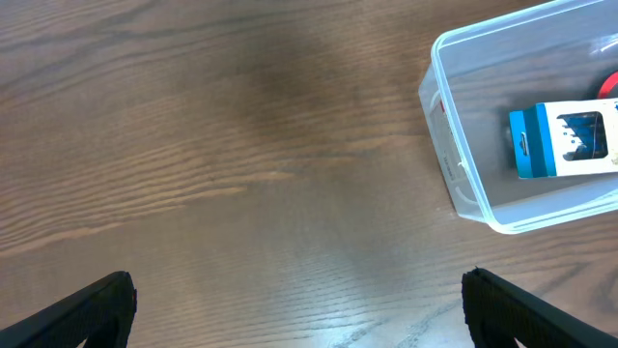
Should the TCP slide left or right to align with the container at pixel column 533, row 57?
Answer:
right
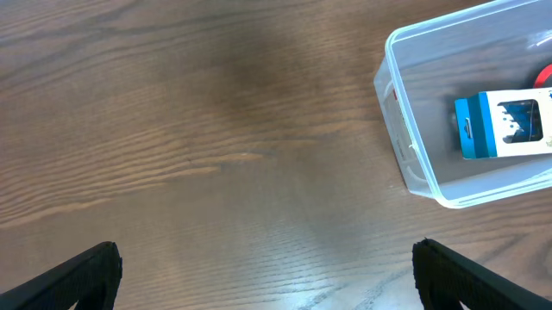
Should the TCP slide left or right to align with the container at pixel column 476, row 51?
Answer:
right
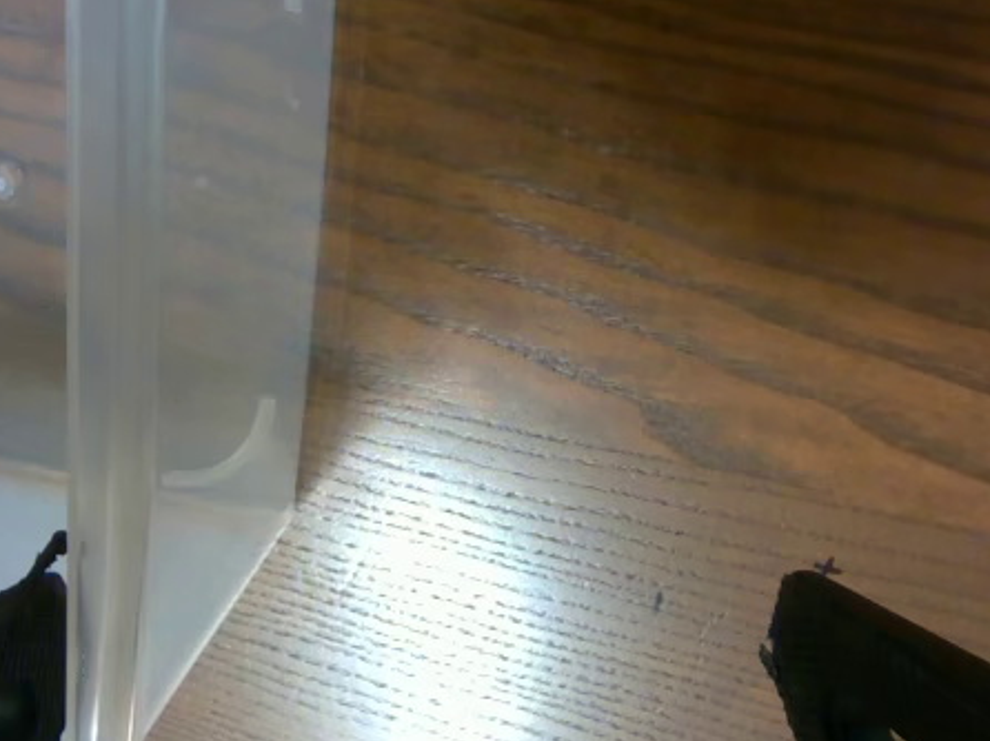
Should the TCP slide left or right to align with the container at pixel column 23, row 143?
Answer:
left
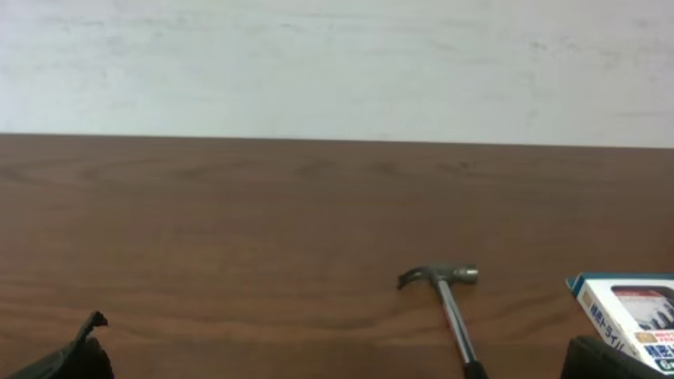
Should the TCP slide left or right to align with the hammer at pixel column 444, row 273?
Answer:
right
